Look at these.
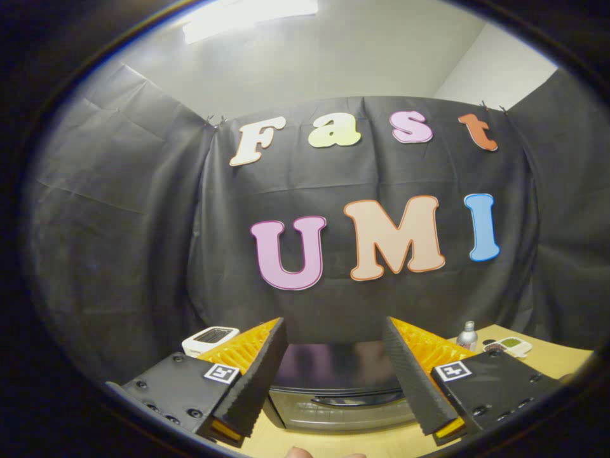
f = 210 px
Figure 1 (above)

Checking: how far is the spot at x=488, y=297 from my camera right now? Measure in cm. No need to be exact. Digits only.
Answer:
53
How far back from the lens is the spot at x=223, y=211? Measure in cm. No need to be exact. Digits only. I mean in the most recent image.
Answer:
85
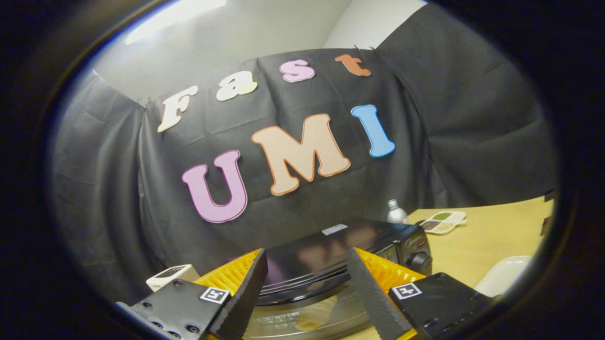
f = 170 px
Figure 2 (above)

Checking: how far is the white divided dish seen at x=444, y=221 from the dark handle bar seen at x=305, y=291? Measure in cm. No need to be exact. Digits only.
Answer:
53
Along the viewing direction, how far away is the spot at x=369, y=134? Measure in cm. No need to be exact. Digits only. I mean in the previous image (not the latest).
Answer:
73
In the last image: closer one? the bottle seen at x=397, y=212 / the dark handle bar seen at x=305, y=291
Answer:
dark handle bar
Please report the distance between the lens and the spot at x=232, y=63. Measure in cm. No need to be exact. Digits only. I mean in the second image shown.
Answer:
77
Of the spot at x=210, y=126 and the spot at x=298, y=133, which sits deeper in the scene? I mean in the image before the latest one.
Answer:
spot at x=210, y=126
